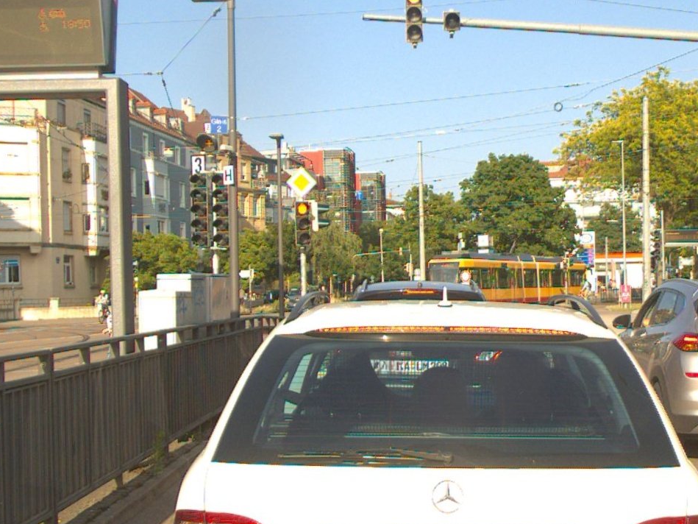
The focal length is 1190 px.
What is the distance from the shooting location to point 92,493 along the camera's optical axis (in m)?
7.12

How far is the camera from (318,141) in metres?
23.0

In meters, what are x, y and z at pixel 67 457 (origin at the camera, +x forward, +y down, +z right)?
(6.72, 1.03, -1.56)

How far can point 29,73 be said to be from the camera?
871cm

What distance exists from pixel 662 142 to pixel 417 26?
50035 mm

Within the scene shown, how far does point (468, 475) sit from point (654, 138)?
6658 cm

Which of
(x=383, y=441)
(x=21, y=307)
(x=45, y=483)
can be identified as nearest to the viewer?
(x=383, y=441)

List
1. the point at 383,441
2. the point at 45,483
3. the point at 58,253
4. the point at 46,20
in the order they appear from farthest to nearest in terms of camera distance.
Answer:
the point at 58,253 → the point at 46,20 → the point at 45,483 → the point at 383,441

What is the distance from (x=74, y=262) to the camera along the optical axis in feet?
267

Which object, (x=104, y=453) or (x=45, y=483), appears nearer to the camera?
(x=45, y=483)

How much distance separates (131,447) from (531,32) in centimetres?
1279

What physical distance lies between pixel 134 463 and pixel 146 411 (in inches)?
21.4

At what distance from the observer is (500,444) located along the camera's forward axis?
3.27m

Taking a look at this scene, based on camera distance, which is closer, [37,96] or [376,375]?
[376,375]

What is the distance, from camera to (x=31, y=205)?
251 ft

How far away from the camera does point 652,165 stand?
2705 inches

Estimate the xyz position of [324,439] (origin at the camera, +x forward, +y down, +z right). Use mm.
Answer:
(3424, 488, -69)

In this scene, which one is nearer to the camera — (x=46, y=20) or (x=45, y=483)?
(x=45, y=483)

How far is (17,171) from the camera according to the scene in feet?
250

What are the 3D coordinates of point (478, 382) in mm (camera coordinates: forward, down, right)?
(3884, 377, 427)

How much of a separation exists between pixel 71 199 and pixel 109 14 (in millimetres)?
74444

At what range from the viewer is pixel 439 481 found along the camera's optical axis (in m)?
3.28

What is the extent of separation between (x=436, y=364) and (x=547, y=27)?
1629 centimetres
